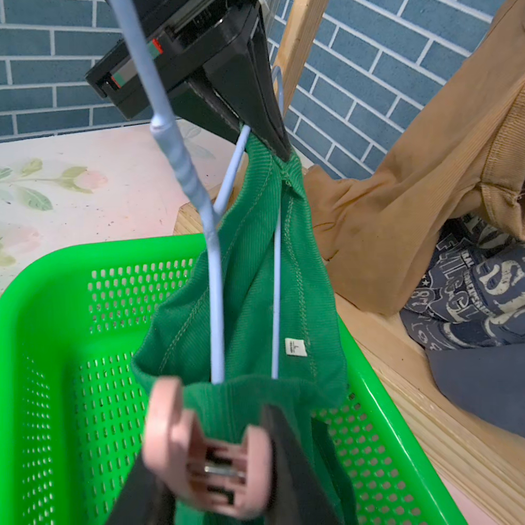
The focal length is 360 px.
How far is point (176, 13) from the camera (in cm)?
15.1
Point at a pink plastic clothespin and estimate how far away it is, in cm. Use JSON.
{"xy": [235, 479], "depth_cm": 7.4}
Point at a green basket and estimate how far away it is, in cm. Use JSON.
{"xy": [67, 401], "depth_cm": 30.5}
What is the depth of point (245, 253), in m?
0.214
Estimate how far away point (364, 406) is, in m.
0.274
